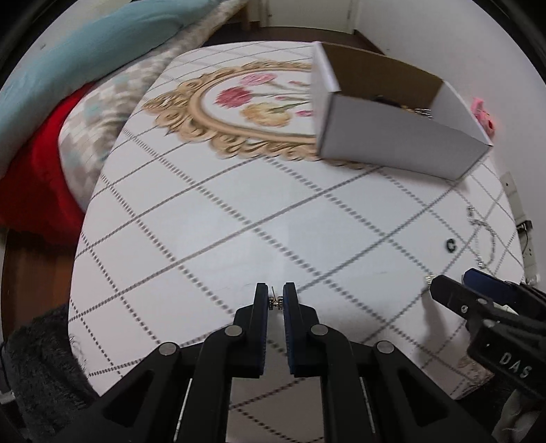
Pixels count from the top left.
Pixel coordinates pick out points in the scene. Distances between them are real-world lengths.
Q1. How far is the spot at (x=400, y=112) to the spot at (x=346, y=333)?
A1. 16.2 centimetres.

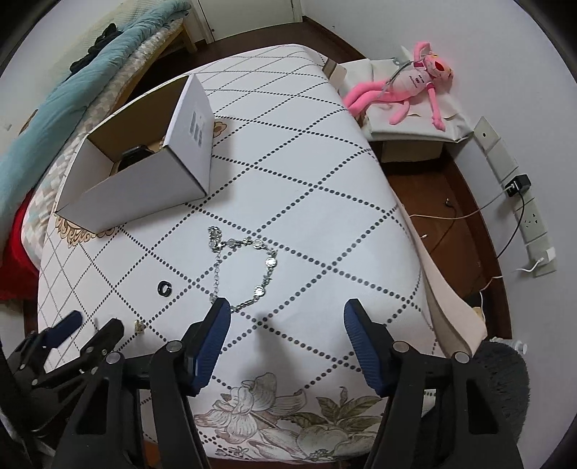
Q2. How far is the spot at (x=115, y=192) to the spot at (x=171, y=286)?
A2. 9.8 centimetres.

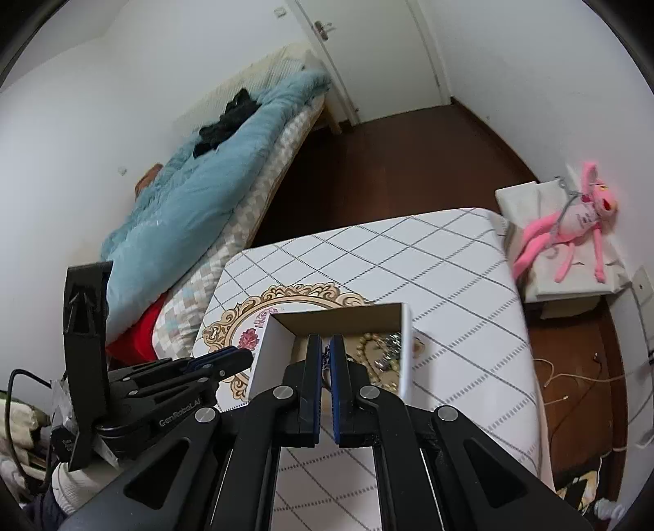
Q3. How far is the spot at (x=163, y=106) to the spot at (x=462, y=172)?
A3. 271.1 centimetres.

